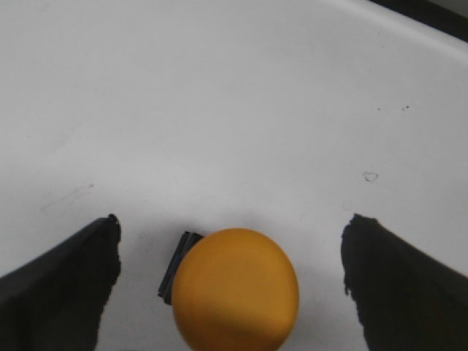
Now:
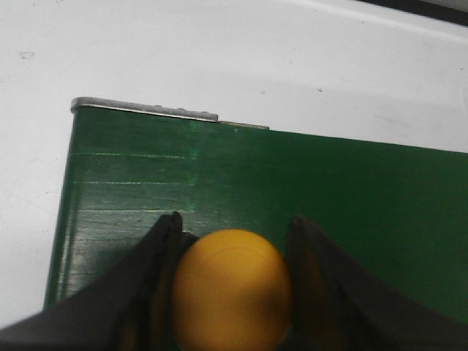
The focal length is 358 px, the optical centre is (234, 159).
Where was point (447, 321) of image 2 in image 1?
on the gripper
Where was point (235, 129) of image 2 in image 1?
out of view
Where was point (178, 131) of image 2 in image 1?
out of view
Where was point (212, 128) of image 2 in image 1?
out of view
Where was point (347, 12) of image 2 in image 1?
out of view
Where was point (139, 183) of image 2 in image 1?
out of view
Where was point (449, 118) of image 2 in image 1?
out of view
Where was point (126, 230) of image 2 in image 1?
out of view
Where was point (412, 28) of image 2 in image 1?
out of view
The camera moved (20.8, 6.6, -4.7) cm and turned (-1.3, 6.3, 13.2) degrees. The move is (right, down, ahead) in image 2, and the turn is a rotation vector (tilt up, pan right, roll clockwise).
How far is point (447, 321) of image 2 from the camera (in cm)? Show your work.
In image 1: it moves with the camera, so can't triangulate
Estimated depth: about 6.6 cm
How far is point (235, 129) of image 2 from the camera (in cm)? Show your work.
In image 1: out of view, so can't triangulate
Estimated depth: about 21.4 cm
